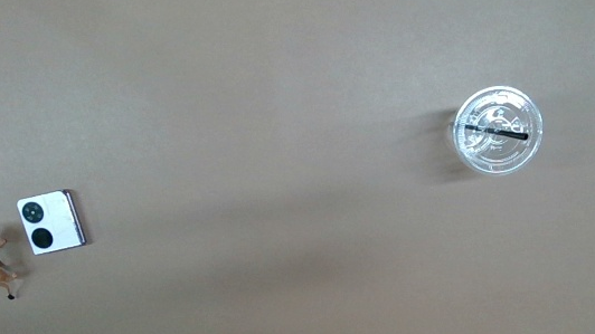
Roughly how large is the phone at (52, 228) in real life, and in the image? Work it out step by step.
Physical size ~ 8.5 cm
Endpoints: (42, 194), (60, 250)
Size in pixels = sqrt((60 - 42)**2 + (250 - 194)**2) = 59 px
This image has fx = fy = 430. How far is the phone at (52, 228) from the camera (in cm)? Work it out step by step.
Distance = focal length * physical size / size in pixels = 430 * 8.5 / 59 = 61.9 cm
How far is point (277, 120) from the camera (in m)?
0.616
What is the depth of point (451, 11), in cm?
58.5
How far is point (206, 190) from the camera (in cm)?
63.5
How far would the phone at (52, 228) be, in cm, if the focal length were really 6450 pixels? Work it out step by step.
Distance = focal length * physical size / size in pixels = 6450 * 8.5 / 59 = 929.2 cm
